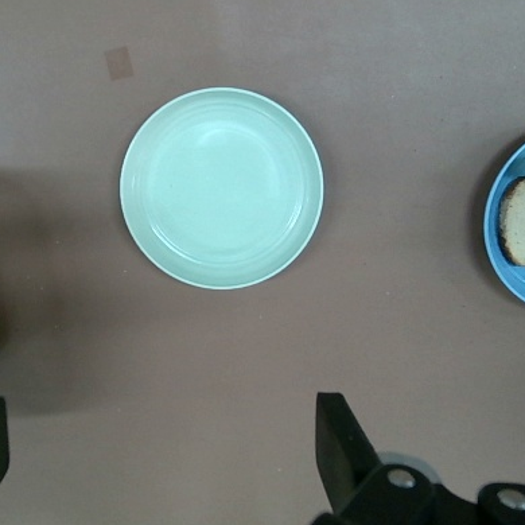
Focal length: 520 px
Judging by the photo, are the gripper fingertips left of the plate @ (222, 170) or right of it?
Left

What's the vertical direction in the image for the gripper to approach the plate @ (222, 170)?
Up

